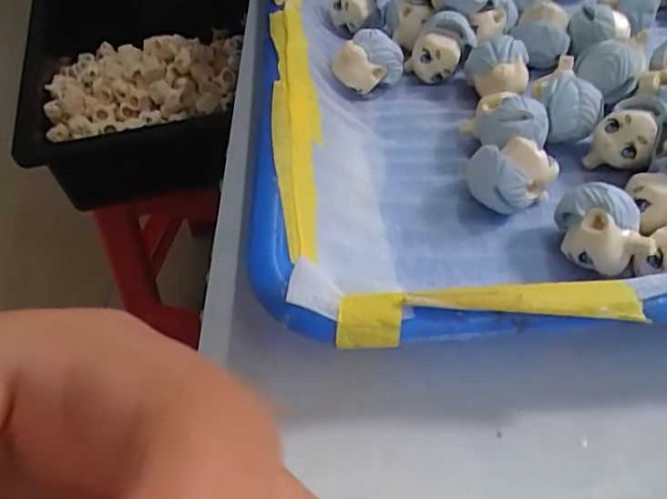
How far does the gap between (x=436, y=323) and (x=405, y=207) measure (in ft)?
0.21

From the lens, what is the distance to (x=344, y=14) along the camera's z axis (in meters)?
0.25

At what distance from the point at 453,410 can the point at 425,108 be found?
4.94 inches

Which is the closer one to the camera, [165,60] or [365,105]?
[365,105]

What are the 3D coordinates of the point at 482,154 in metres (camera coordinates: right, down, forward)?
(0.049, -0.031, 0.181)

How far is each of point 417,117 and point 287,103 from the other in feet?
0.19

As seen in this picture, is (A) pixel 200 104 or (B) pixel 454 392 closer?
(B) pixel 454 392

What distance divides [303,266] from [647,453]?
10.1cm

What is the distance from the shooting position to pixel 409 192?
194 mm

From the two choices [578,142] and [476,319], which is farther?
[578,142]

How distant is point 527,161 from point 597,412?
0.251ft

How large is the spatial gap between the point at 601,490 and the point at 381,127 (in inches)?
5.60

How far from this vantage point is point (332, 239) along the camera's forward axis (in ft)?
0.56

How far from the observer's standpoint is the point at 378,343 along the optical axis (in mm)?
133

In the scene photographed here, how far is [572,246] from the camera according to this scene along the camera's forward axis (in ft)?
0.55

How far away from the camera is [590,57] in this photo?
0.689 ft

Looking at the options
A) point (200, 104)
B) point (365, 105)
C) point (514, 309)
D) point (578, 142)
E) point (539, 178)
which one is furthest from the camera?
point (200, 104)

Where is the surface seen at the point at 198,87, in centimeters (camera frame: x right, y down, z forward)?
(-12.5, -14.9, 50.6)

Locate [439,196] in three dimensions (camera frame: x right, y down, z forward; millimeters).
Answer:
(37, -19, 193)

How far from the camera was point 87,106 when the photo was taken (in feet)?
1.68

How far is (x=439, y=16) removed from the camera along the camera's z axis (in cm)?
22.1

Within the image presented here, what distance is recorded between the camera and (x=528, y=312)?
0.13 m

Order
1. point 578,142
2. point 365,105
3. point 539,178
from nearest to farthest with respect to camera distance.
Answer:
point 539,178 → point 578,142 → point 365,105
